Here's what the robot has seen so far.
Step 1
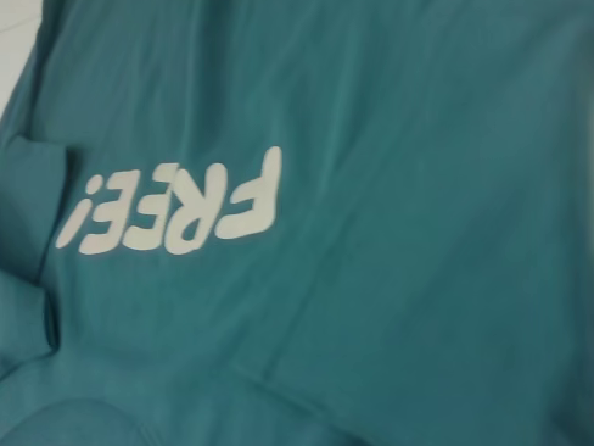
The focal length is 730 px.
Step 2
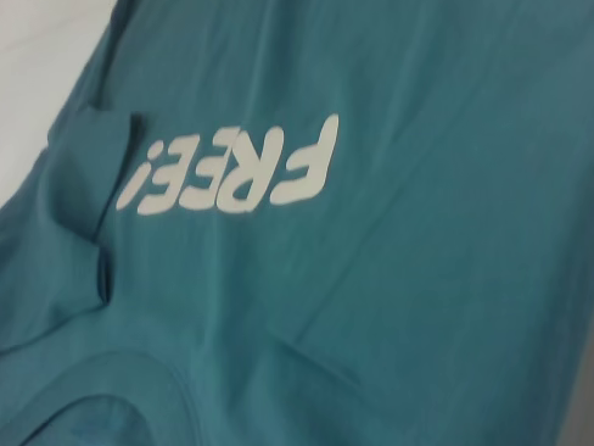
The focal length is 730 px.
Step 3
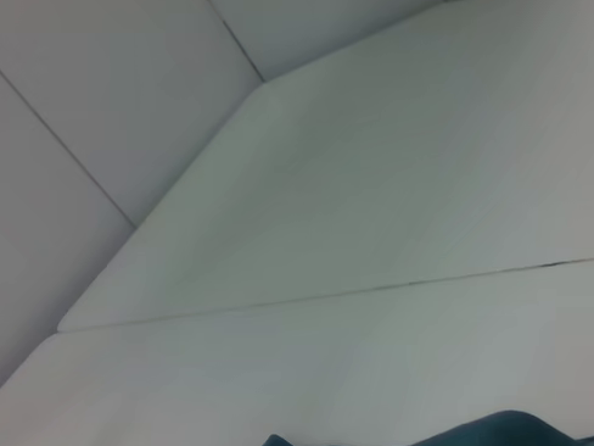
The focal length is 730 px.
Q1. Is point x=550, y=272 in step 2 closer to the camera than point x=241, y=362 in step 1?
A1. yes

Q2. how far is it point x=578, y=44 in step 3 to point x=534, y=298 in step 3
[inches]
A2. 13.8

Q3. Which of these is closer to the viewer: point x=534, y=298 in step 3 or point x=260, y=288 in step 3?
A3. point x=534, y=298 in step 3

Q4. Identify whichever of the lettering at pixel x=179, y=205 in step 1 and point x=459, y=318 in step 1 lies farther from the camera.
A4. lettering at pixel x=179, y=205 in step 1

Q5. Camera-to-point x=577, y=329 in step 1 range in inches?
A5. 9.4

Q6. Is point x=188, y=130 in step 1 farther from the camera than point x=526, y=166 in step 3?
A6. no

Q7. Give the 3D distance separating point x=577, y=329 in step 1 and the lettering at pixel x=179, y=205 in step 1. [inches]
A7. 8.8

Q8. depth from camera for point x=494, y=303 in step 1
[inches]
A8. 10.1

